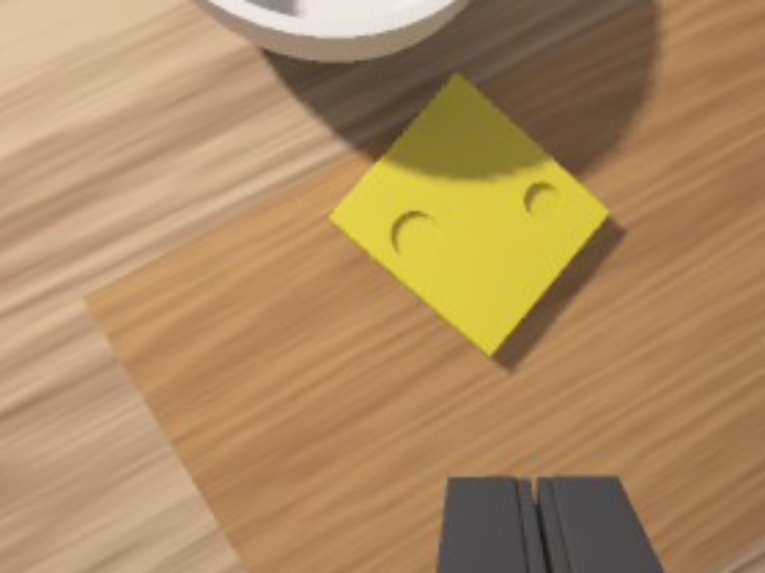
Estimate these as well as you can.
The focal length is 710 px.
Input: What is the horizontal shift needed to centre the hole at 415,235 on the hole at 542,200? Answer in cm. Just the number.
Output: 4.9
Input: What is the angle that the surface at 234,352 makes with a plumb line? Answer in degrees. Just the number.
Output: 90
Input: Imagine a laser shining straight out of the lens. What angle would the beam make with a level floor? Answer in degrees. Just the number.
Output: 87
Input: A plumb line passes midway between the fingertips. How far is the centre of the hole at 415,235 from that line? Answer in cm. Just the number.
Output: 5.4
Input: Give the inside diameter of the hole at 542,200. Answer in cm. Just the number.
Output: 1.4
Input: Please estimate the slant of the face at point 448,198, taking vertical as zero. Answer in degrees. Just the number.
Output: 90
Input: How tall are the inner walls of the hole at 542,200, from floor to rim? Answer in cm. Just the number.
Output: 0.4
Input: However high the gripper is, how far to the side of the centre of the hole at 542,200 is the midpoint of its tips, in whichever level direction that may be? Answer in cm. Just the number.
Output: 8.1
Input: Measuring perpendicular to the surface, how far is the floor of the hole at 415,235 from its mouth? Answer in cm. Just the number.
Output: 0.3
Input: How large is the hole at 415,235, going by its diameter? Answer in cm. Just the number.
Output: 1.8
